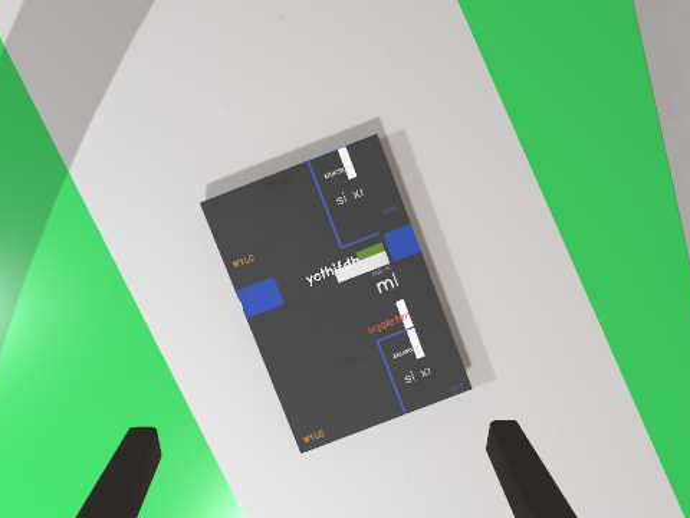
Operator: does the book at (337,294) exceed 700 mm in distance from the camera
Robot: no
Operator: Please report the distance between the lens and the surface at (237,135). Report lengths in mm.
Robot: 318 mm.
Operator: How far does the camera sit from the surface at (253,396) (mm)?
Robot: I'd say 331 mm.
